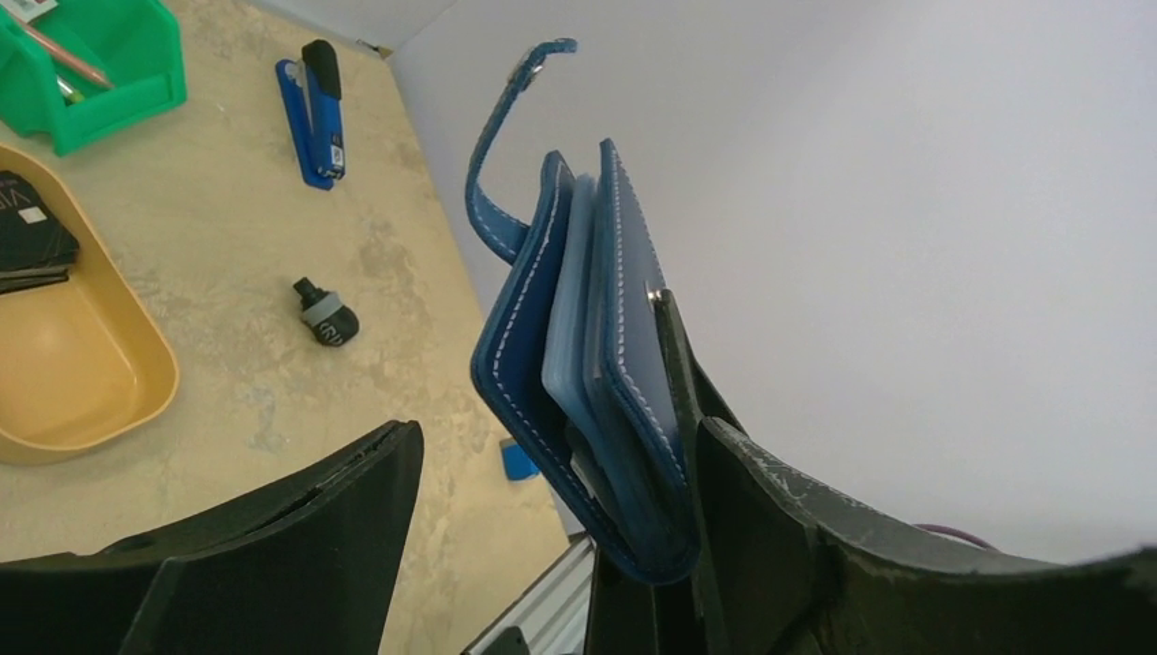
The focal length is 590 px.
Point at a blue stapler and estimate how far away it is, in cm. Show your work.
Pixel: (307, 78)
Endpoints: (302, 49), (335, 178)
Size in the image = sqrt((335 - 302)**2 + (178 - 49)**2) = 133 px
True size ~ 14.3 cm
Depth = focal length * true size / size in the image = 590 * 14.3 / 133 = 63.4 cm
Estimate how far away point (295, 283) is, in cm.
52.1
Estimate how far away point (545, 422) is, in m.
0.115
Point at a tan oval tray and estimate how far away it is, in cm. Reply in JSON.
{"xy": [86, 354], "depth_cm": 37.6}
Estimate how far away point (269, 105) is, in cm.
59.5
